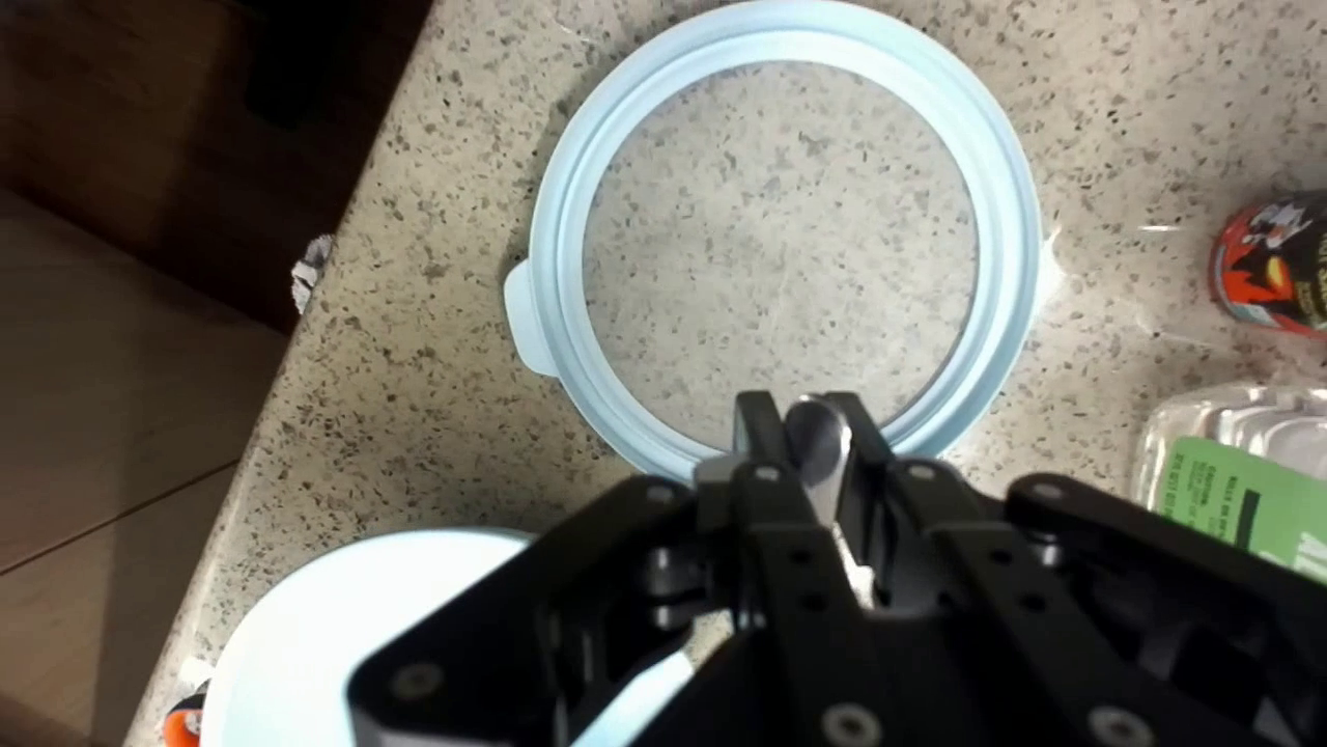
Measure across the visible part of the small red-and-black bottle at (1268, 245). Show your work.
Actual size ≈ 4.2 cm
Opposite edges: (1268, 202), (1268, 326)
Size in the image = 326 - 202 = 124 px
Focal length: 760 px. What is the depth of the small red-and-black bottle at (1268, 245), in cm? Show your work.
Depth = focal length * actual size / size in the image = 760 * 4.2 / 124 = 25.7 cm
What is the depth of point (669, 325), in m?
0.305
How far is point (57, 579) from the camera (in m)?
0.536
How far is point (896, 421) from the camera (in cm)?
30.5
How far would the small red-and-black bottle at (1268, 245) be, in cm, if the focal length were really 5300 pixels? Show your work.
Depth = focal length * actual size / size in the image = 5300 * 4.2 / 124 = 179.5 cm
